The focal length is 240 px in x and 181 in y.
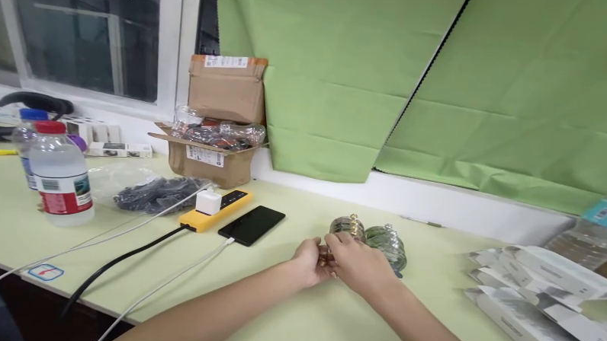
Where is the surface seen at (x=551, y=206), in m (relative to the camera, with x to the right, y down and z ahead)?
(0.726, 0.143, 0.778)

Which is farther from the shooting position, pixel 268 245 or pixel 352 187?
pixel 352 187

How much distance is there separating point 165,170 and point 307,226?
0.466 meters

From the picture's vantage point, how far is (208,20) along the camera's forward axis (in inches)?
34.49

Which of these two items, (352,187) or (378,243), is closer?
(378,243)

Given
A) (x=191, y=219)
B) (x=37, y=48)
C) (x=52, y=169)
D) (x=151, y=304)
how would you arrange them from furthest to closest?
(x=37, y=48) > (x=191, y=219) > (x=52, y=169) > (x=151, y=304)

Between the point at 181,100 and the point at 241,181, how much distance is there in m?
0.461

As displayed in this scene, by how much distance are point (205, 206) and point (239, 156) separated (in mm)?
219

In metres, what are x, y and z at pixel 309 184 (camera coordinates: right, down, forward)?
(0.015, 0.059, 0.737)

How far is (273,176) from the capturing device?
2.457 feet

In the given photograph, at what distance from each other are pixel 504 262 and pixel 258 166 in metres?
0.678

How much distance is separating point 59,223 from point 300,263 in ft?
1.418

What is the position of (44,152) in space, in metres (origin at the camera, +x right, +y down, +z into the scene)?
(-0.373, -0.034, 0.309)

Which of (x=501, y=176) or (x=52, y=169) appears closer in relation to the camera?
(x=52, y=169)

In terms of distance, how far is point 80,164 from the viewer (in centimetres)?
34.6

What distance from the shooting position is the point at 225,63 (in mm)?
637

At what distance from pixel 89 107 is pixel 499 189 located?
143.5cm

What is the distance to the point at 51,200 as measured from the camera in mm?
333

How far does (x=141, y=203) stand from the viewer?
1.445 ft

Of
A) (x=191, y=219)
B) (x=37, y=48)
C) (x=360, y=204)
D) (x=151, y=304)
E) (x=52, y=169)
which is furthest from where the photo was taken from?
(x=37, y=48)

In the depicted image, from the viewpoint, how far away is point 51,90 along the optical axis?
86.0 cm

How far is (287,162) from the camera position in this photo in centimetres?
71.9

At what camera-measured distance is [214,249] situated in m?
0.403
